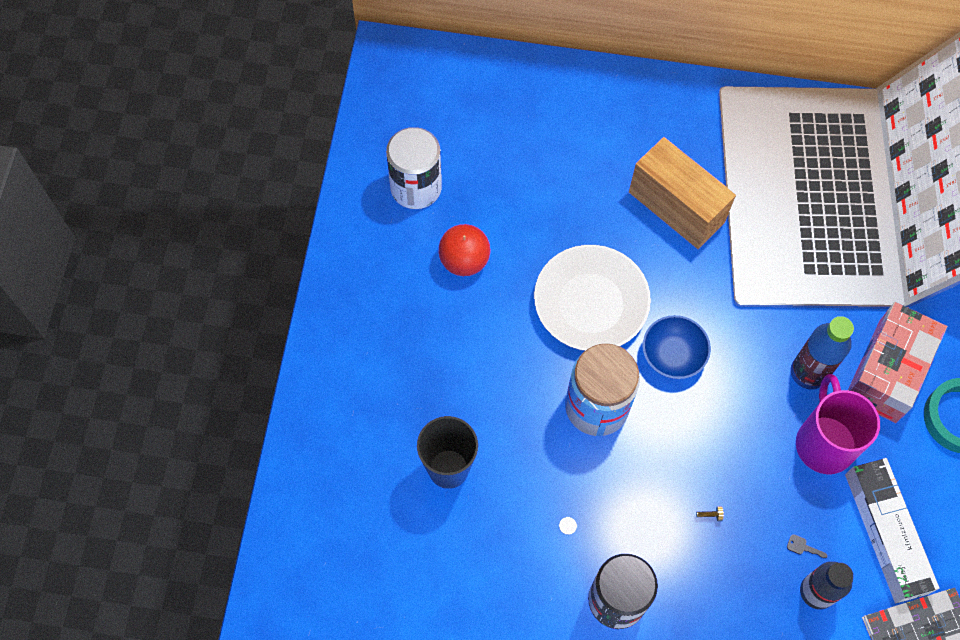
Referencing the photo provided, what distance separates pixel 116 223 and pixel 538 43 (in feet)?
3.432

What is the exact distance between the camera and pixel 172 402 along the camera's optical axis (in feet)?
7.848

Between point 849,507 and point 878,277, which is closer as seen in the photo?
point 849,507

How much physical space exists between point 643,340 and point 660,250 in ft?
0.512

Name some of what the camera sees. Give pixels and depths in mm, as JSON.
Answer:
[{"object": "bottle", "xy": [827, 585], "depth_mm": 1513}, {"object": "plate", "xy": [592, 297], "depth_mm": 1749}]

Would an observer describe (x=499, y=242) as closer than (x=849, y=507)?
No

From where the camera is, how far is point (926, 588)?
1561 millimetres

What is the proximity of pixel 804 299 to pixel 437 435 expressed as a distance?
551 millimetres

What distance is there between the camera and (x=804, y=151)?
183.3 centimetres

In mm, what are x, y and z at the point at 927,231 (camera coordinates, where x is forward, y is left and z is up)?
(1727, -616, 122)

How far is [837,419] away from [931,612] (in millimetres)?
271

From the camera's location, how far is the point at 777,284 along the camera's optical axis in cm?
175.1

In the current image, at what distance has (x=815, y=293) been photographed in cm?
174.6

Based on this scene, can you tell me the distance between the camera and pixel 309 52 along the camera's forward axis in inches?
106.29

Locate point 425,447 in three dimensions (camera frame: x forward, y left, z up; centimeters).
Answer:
(160.0, 7.0, -16.3)

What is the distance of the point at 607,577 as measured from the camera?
1.493 m

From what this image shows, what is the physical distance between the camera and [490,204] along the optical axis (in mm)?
1808
